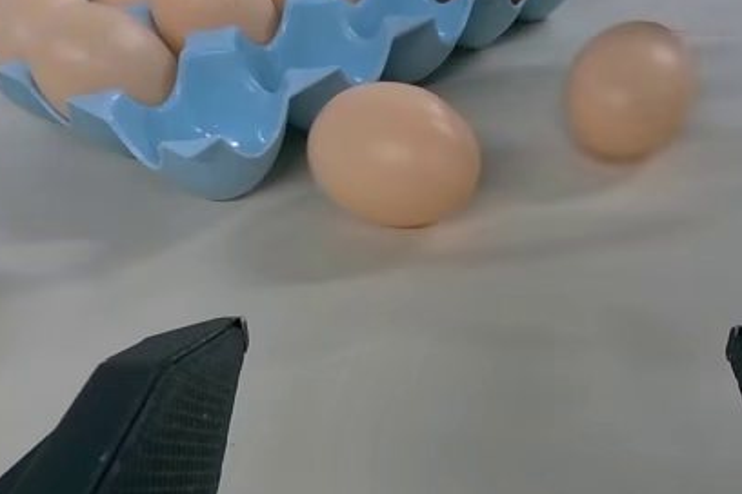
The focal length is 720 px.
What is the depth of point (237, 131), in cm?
22.5
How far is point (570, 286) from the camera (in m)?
0.191
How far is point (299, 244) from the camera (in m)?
0.215
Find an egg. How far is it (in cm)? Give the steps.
Pixel: (93, 48)
Edge pixels: (29, 64), (167, 48)
Size in pixels = √((167 − 29)² + (64 − 48)²) = 139 px
Actual size ≈ 4.1 cm
Distance from the camera = focal length × actual size ÷ size in pixels = 720 × 4.1 ÷ 139 = 21.2 cm
